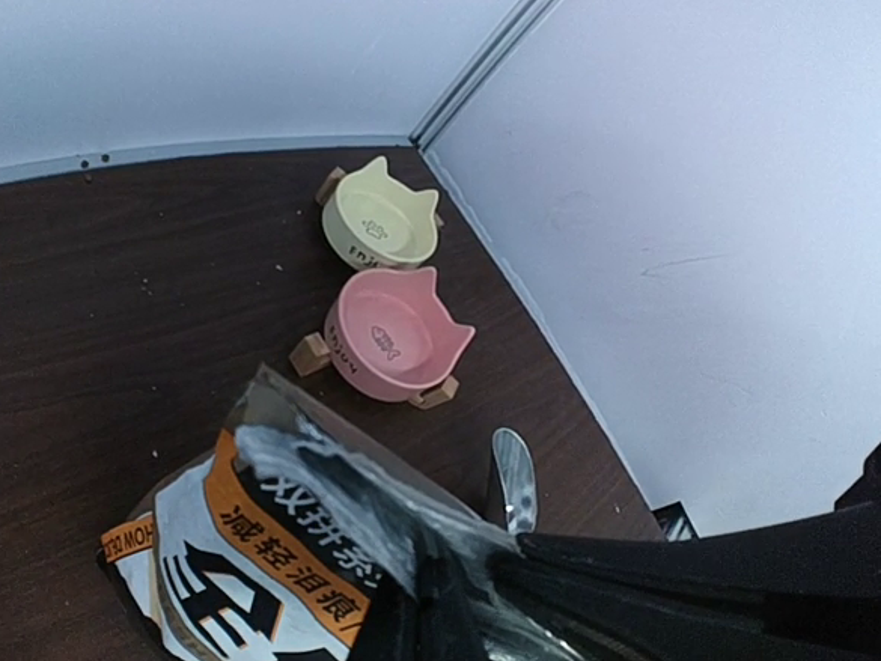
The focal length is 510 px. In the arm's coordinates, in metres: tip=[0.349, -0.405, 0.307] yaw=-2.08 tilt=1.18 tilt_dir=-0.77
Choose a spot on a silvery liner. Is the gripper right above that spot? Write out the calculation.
Silvery liner: at (369, 493)
Going straight down, the gripper lands at: (355, 595)
Offset right in the image ≈ -0.016 m, after correcting for the viewing angle (in raw pixels, the point is right of the landing spot)
Offset up in the image ≈ 0.014 m
Image right, in the arm's axes = (cos(yaw), sin(yaw)) = (cos(-2.08), sin(-2.08)) = (-0.487, -0.873)
Image up, in the arm's axes = (-sin(yaw), cos(yaw)) = (0.873, -0.487)
Move = offset right × image right + offset up × image up = -0.016 × (-0.487, -0.873) + 0.014 × (0.873, -0.487) = (0.020, 0.007) m
Target = tip + move = (0.349, -0.405) + (0.020, 0.007) = (0.369, -0.398) m
Length of the move = √(0.020² + 0.007²) = 0.021 m
Lined up (within 0.02 m)? 0.021 ≥ 0.02, so no
